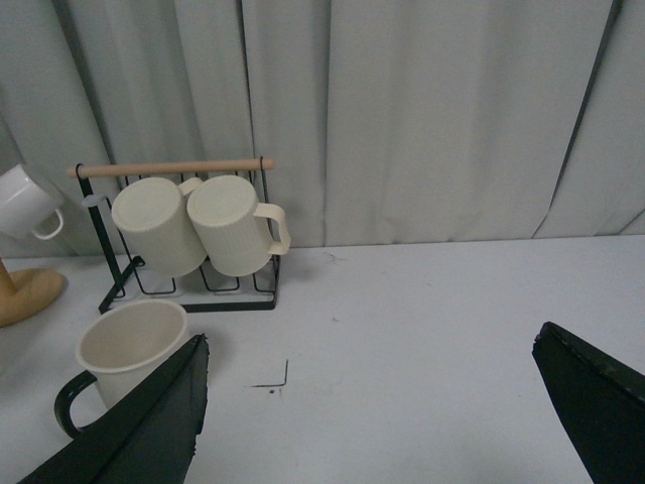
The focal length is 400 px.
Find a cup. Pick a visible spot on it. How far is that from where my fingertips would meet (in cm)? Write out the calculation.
Where the fingertips would meet: pixel (354, 337), depth ≈ 10.0 cm
Cup: pixel (30, 199), depth ≈ 47.9 cm
Ahead = object depth − fingertip depth = 47.9 − 10.0 = 37.9 cm
Right of the fingertips ≈ -36.1 cm
Down from the fingertips ≈ -8.0 cm
Straight-line distance = √(ahead² + right² + down²) = √(37.9² + (-36.1)² + (-8.0)²) = 52.9 cm
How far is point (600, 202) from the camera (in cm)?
59.4
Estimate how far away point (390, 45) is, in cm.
46.1
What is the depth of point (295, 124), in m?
0.512
